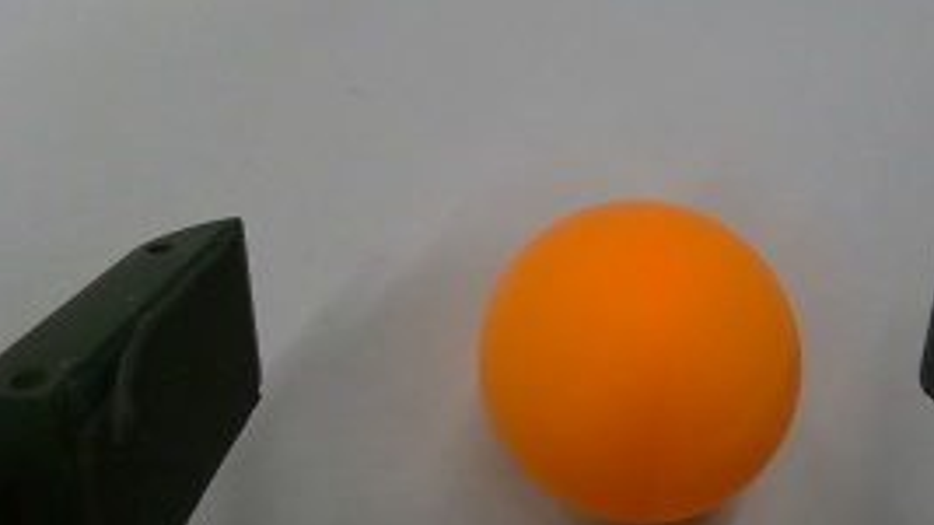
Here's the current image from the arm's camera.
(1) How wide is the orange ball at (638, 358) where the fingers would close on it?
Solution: 3.7 cm
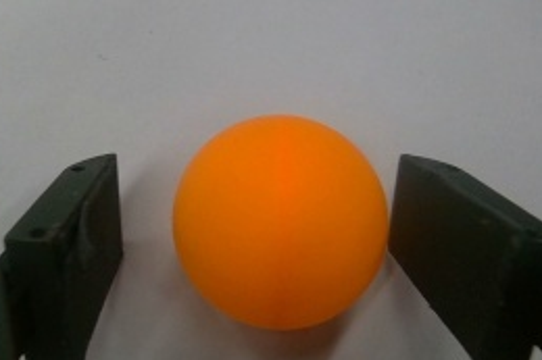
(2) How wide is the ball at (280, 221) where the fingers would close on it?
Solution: 3.8 cm
